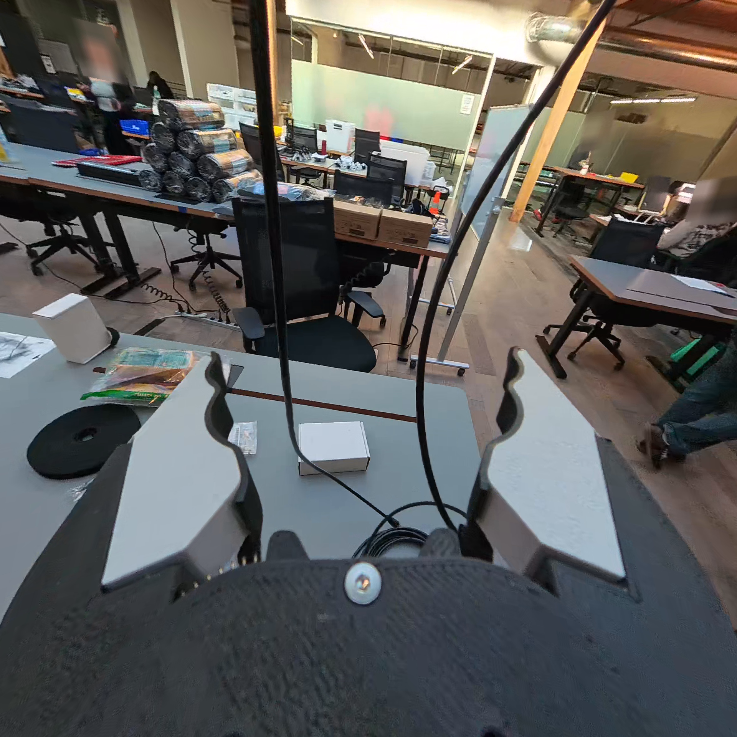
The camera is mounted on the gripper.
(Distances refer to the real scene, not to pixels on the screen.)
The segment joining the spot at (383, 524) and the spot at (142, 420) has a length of 2.0 ft.
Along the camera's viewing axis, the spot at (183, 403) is 0.3 ft out.
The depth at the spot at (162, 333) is 7.0 ft.
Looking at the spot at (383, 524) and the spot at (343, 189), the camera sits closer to the spot at (383, 524).
